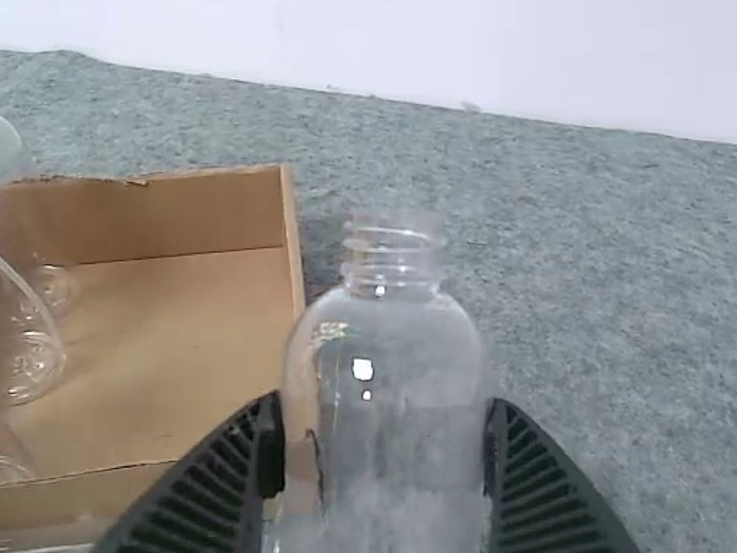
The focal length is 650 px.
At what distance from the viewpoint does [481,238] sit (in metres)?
0.282

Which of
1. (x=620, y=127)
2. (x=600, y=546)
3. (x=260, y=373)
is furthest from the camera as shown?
(x=620, y=127)

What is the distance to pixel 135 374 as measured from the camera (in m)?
0.237

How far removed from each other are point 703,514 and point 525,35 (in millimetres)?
225

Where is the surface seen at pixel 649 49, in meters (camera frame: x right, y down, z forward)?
(0.133, -0.107, 0.309)

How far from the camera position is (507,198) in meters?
0.298

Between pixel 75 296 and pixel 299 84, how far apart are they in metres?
0.170

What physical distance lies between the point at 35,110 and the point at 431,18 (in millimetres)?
211

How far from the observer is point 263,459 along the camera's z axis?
11.4cm

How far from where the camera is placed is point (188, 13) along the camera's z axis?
0.352 m

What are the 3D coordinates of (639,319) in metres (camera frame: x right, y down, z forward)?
(0.105, 0.017, 0.252)

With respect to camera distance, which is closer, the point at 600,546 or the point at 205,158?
the point at 600,546

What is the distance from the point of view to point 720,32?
11.75 inches

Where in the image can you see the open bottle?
[382, 355]

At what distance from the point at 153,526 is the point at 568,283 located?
0.682ft

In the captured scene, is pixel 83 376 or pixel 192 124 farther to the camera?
pixel 192 124

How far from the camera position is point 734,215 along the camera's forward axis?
28.9 cm

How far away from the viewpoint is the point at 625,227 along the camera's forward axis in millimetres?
285
